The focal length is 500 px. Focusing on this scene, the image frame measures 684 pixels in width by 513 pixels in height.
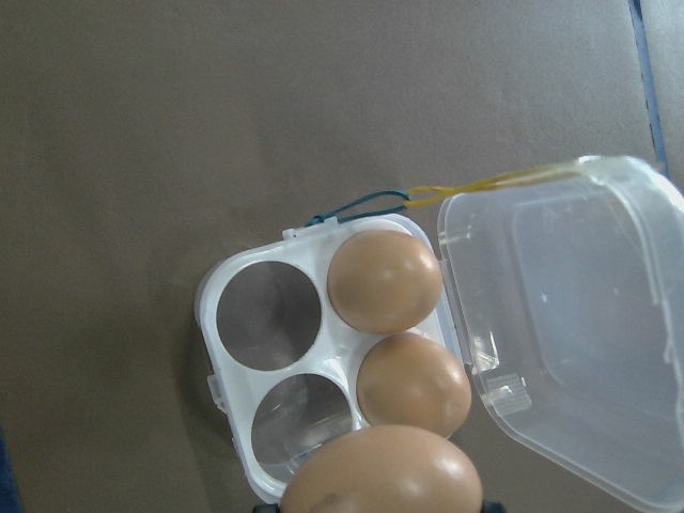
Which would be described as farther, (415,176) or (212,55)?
(415,176)

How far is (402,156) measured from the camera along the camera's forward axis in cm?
25.6

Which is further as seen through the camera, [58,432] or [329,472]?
[58,432]

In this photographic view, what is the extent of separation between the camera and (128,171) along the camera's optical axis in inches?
8.03

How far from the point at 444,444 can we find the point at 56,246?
0.16 meters

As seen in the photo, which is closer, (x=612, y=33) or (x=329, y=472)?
(x=329, y=472)

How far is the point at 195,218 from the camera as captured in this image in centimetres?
21.4

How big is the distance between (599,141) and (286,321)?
232 mm

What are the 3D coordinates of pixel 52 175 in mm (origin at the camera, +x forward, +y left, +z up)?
(193, 113, 33)

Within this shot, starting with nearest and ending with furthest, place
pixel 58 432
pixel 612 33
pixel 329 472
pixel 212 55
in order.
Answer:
pixel 329 472 < pixel 58 432 < pixel 212 55 < pixel 612 33

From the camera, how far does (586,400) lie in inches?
7.86

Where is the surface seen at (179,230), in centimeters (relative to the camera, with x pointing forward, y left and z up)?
(21.1, 6.9, 1.2)

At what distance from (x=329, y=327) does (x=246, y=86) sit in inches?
4.51

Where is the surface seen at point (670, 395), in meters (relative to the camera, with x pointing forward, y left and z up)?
(0.169, -0.112, -0.047)

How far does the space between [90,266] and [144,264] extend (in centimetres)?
2.0

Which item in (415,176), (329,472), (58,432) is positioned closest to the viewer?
(329,472)

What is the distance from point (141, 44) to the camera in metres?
0.21

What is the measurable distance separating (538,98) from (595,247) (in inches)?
5.81

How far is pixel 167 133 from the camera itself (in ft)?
0.69

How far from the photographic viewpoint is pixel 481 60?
0.28 m

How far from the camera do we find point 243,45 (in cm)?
22.4

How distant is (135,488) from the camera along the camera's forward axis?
0.661 ft

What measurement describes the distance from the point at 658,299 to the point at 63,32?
0.23 metres
